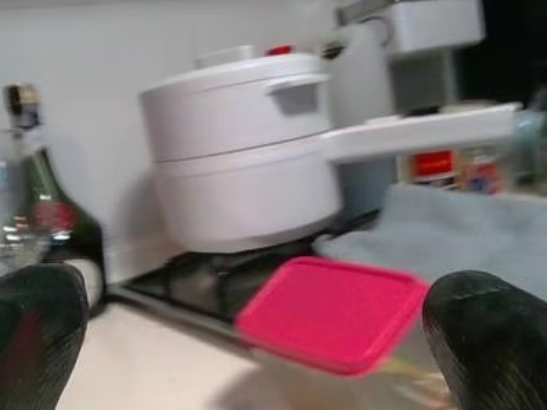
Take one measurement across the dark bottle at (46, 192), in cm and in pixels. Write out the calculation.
Actual size: about 21.9 cm
Opposite edges: (8, 112), (102, 309)
Size in the image = sqrt((102 - 8)^2 + (309 - 112)^2) = 218 px
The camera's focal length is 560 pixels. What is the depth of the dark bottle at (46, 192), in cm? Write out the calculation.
Distance = focal length * actual size / size in the image = 560 * 21.9 / 218 = 56.3 cm
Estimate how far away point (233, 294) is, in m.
0.50
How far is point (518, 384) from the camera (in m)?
0.07
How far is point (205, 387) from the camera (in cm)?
37.5
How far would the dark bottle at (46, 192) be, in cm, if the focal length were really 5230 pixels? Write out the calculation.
Distance = focal length * actual size / size in the image = 5230 * 21.9 / 218 = 525.4 cm
